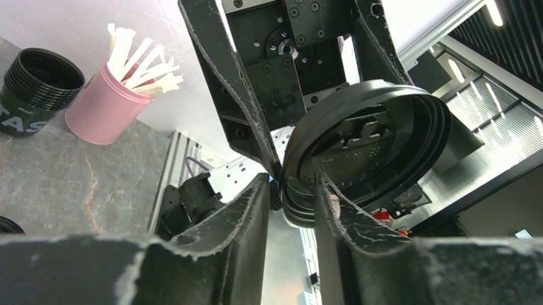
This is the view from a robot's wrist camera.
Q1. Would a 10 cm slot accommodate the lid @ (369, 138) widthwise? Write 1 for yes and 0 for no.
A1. 1

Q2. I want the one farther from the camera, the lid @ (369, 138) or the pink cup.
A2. the pink cup

